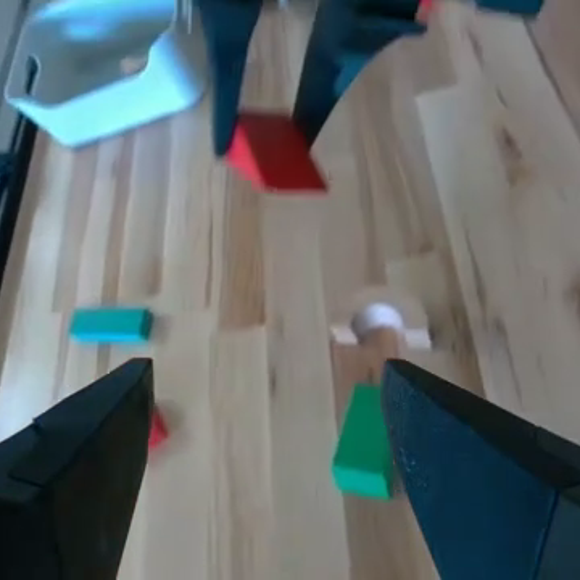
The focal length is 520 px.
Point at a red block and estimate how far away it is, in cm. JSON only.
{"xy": [269, 155], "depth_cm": 21.8}
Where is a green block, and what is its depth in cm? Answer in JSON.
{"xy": [363, 461], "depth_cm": 29.1}
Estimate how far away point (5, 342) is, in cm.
48.5
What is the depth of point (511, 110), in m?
0.376
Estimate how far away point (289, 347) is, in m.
0.366
